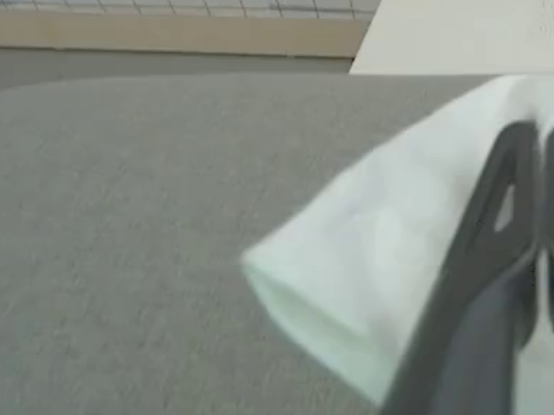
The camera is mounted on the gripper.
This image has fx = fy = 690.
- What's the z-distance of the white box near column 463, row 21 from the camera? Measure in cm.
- It's about 71.4 cm away.
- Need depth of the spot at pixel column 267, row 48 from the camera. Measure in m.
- 0.967 m, roughly.
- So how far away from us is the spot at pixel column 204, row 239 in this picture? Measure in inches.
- Roughly 11.3 in from the viewpoint.
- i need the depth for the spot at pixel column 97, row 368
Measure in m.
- 0.261 m, roughly.
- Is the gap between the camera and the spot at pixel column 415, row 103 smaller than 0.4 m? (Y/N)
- Y.
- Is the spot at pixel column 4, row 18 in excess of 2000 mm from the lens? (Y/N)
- N.
